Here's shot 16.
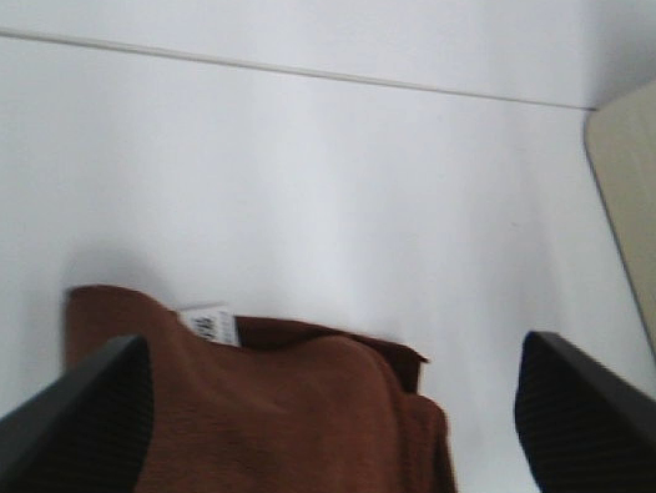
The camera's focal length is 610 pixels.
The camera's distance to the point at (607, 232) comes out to 43.1 cm.
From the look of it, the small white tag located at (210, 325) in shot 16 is 27.0 cm from the camera.
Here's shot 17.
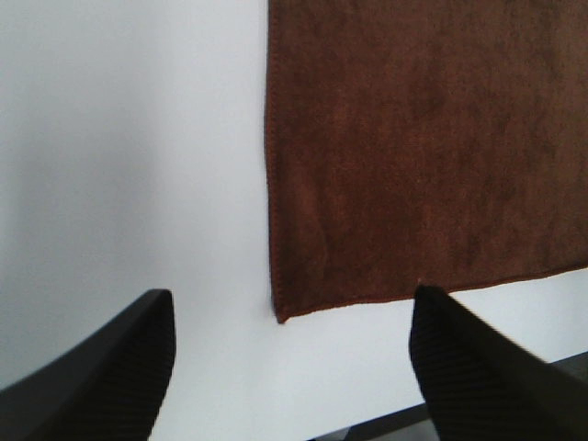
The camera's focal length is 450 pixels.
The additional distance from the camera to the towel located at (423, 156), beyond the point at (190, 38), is 6.6 cm.
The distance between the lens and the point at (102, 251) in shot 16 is 25.5 cm.
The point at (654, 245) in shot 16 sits 40.9 cm from the camera.
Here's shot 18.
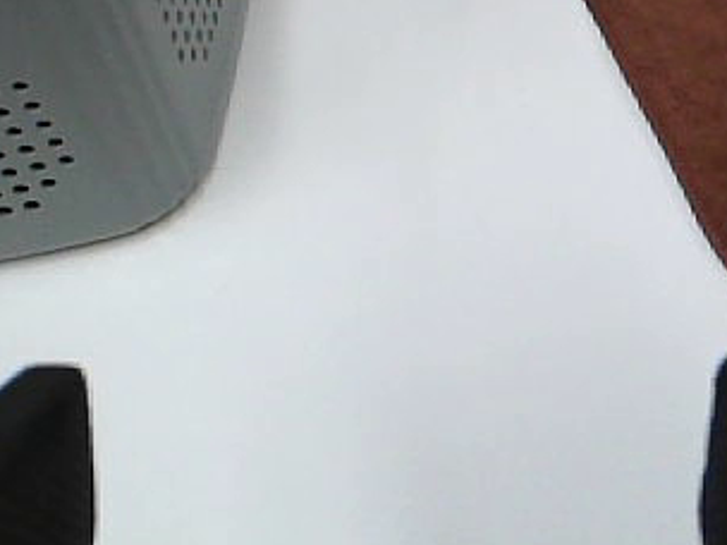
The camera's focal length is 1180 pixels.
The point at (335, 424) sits 40.4 cm from the camera.
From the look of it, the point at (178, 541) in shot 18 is 39.3 cm from the camera.
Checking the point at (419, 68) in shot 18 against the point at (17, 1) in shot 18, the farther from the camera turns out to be the point at (419, 68) in shot 18.
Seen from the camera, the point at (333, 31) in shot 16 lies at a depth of 33.3 cm.
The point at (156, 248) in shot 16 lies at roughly 26.6 cm from the camera.
